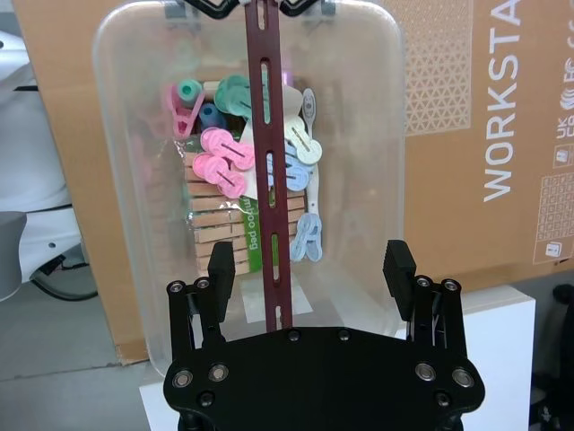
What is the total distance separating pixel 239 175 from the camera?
13.33 inches

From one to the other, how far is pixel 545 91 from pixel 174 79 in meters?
0.43

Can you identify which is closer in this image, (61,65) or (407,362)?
(407,362)

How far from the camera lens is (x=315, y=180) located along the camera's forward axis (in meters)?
0.38

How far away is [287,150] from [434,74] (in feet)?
0.67

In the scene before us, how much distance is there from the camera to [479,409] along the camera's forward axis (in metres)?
0.49

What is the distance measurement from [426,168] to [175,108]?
0.961ft

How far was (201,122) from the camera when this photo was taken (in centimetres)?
33.9

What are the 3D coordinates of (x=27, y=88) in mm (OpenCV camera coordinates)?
(-330, -163, 446)

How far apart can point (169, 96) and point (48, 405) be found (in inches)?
41.55

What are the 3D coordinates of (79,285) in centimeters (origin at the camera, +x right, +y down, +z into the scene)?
(-52.7, 17.7, 89.4)

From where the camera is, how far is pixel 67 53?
1.092 feet

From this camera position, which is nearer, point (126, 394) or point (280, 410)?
point (280, 410)

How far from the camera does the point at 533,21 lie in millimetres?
401

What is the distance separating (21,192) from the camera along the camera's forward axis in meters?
0.47

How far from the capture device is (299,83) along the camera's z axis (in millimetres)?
369

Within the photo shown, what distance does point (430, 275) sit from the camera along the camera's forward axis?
0.46 meters

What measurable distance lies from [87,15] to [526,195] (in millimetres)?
543

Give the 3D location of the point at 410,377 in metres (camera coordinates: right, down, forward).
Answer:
(0.038, 0.049, 0.106)

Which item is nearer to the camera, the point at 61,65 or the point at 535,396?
the point at 61,65

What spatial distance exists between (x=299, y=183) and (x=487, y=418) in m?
0.45

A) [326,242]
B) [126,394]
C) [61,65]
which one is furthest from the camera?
[126,394]

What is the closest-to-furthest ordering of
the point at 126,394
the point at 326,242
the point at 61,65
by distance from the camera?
the point at 61,65 → the point at 326,242 → the point at 126,394
